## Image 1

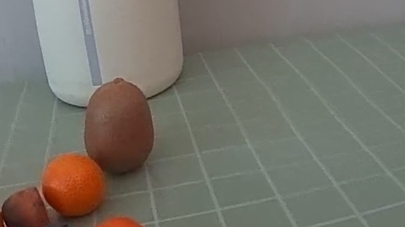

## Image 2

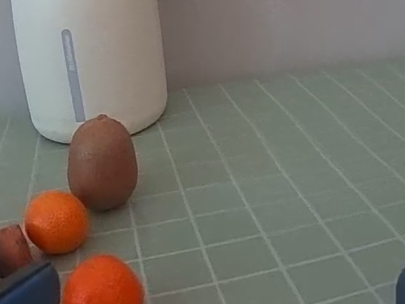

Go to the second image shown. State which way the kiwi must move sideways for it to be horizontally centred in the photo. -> right
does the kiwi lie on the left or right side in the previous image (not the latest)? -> left
